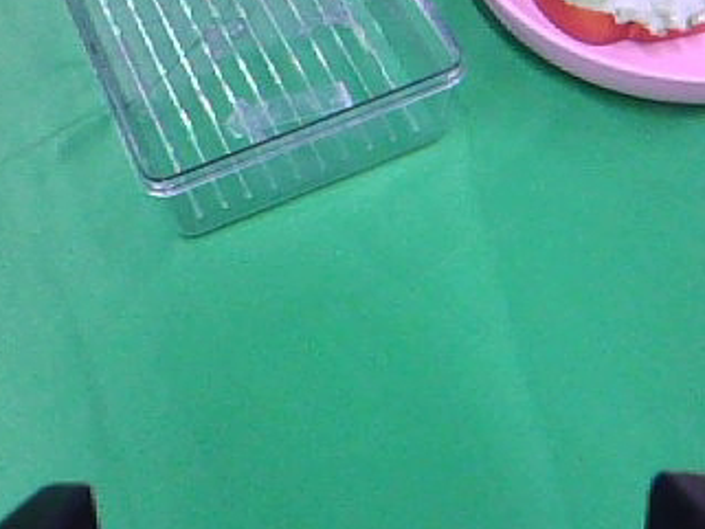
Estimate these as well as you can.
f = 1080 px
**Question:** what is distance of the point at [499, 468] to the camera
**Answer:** 15.3 inches

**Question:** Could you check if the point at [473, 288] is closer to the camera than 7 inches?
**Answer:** nope

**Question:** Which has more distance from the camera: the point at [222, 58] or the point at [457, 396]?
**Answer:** the point at [222, 58]

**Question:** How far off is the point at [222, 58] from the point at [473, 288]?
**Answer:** 6.2 inches

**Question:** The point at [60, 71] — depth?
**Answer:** 19.1 inches

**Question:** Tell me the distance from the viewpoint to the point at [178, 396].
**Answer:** 16.1 inches

